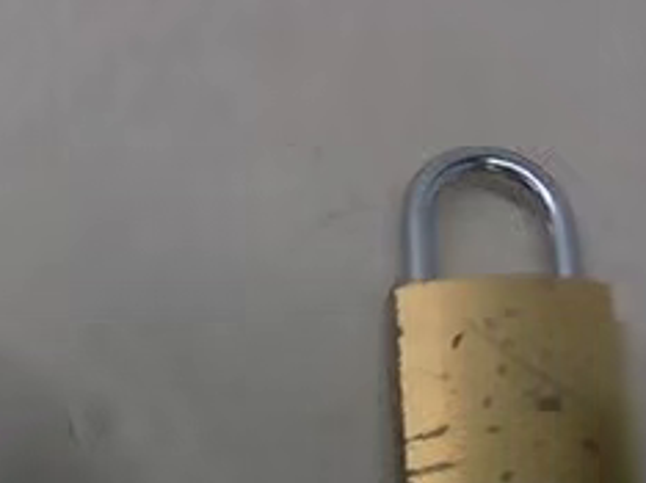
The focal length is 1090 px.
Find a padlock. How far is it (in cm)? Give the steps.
Pixel: (512, 442)
Opposite edges: (400, 419), (618, 410)
Span in pixels = √((618 - 400)² + (419 - 410)²) = 218 px
Real span ≈ 2.3 cm
Depth = focal length × real span / span in pixels = 1090 × 2.3 / 218 = 11.5 cm
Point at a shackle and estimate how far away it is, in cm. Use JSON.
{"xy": [470, 161], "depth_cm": 12.5}
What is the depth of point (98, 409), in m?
0.114
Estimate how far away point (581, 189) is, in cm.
12.5
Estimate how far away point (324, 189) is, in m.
0.124
